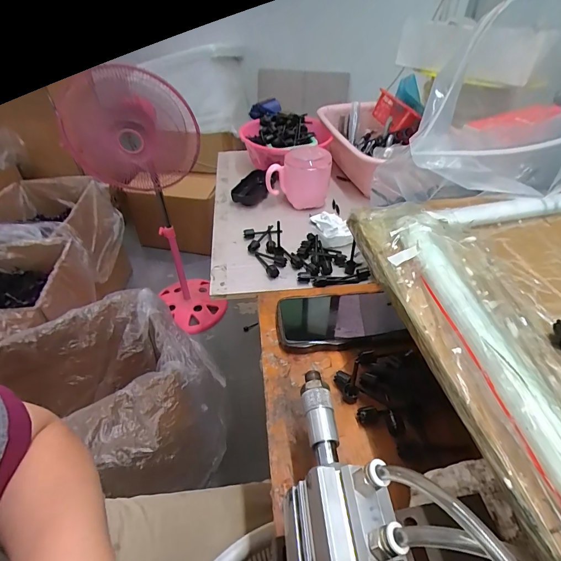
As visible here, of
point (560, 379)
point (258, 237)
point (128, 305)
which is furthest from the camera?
point (128, 305)

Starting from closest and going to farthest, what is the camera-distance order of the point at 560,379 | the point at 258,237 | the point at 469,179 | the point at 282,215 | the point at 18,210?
the point at 560,379
the point at 469,179
the point at 258,237
the point at 282,215
the point at 18,210

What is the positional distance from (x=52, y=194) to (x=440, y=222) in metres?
1.553

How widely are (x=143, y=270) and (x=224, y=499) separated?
4.452 ft

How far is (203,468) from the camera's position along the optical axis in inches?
29.53

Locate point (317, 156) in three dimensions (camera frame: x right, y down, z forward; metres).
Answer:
(0.062, -0.206, 0.586)

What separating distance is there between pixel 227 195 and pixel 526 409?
57.4cm

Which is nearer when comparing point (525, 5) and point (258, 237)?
point (258, 237)

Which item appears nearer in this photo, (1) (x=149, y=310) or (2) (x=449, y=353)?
(2) (x=449, y=353)

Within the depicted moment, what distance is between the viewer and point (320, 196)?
617 mm

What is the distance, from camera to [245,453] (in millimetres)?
1069

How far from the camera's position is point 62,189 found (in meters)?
1.389

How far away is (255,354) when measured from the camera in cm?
122.0

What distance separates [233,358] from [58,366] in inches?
21.08

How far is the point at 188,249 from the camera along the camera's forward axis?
68.14 inches

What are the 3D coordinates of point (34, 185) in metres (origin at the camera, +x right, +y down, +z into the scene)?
(-1.002, -0.388, 1.441)

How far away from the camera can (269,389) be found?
362 millimetres

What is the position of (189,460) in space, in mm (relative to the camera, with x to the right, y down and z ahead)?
(-179, 356, 697)

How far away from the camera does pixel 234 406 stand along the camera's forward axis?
1107 mm

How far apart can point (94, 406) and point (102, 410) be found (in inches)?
0.90

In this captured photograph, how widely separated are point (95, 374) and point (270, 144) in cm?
68.7

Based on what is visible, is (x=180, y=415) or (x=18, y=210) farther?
(x=18, y=210)

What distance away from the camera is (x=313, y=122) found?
72.6 centimetres
